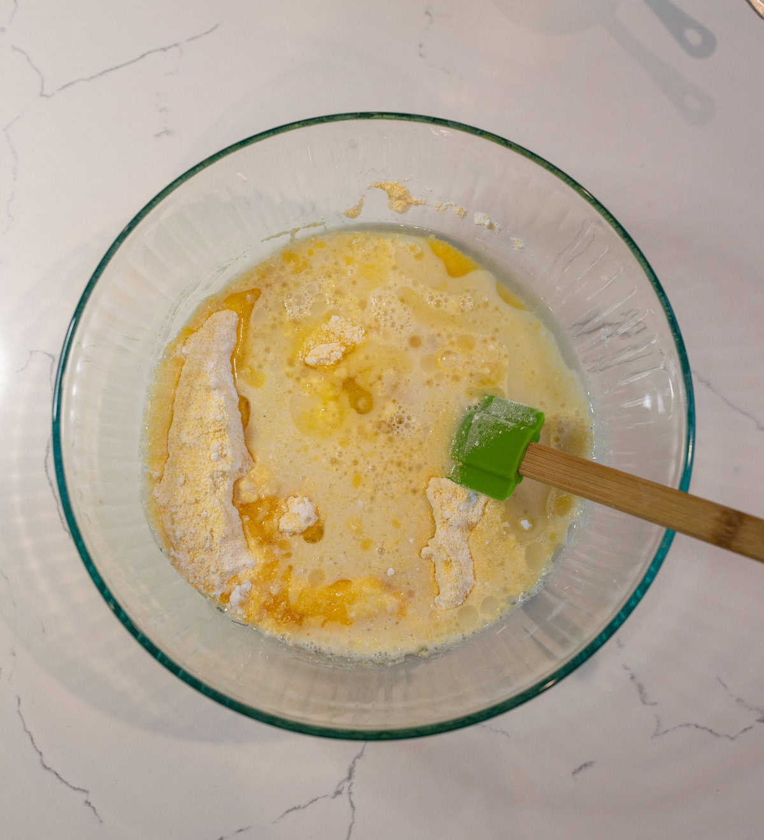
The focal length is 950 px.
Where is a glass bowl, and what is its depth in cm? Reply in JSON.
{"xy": [482, 224], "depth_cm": 44.3}
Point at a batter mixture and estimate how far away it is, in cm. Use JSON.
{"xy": [354, 446], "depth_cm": 42.6}
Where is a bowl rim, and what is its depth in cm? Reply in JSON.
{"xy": [395, 731], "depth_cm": 37.9}
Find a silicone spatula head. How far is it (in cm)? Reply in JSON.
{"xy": [494, 445], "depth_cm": 39.0}
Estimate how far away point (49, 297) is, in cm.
44.6
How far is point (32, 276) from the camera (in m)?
0.447
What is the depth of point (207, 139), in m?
0.450
